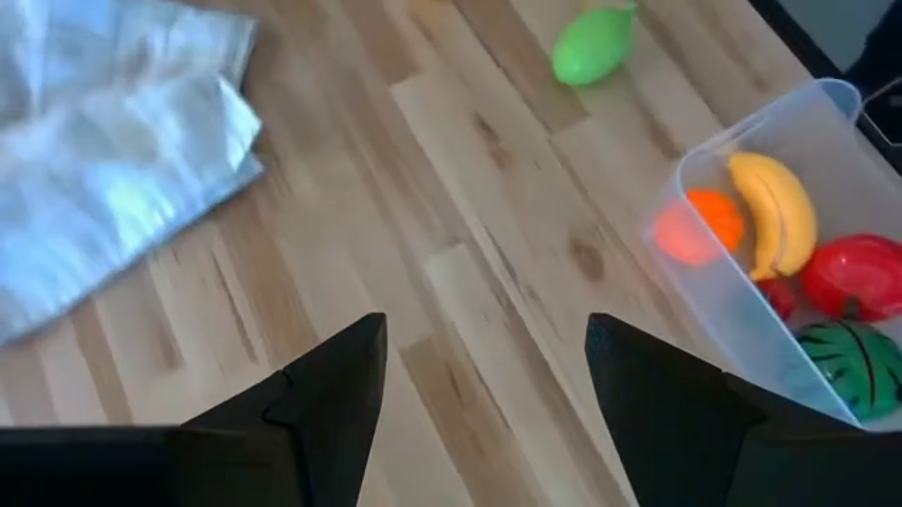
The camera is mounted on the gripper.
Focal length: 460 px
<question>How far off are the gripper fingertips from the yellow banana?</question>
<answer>0.295 m</answer>
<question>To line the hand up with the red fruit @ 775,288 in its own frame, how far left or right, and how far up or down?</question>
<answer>right 0.208 m / down 0.069 m</answer>
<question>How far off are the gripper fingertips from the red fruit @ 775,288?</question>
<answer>0.288 m</answer>
